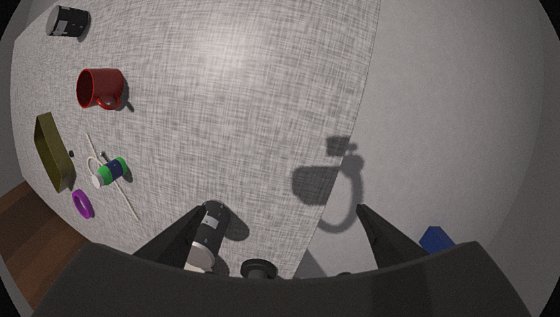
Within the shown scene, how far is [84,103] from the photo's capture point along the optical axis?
0.208 m

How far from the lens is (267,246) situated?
0.391 meters

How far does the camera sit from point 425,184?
1146mm

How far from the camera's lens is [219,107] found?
288 mm

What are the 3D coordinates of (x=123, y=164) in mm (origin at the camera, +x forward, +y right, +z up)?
(318, -346, -12)

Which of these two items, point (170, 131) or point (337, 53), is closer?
point (337, 53)

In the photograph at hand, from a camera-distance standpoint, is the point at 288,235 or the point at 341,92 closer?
the point at 341,92

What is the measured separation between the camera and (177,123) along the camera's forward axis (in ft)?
0.972

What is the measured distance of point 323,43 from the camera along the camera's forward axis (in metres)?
0.250

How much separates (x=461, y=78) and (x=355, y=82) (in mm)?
1436

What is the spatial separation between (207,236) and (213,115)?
0.194m

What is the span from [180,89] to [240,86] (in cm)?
10.7

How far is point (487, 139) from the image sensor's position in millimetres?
993

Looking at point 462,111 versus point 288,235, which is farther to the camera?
point 462,111

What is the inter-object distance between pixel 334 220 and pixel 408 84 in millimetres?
1031

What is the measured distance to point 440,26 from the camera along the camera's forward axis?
0.730 metres

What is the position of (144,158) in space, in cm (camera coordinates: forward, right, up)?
(32.1, -27.8, 0.1)
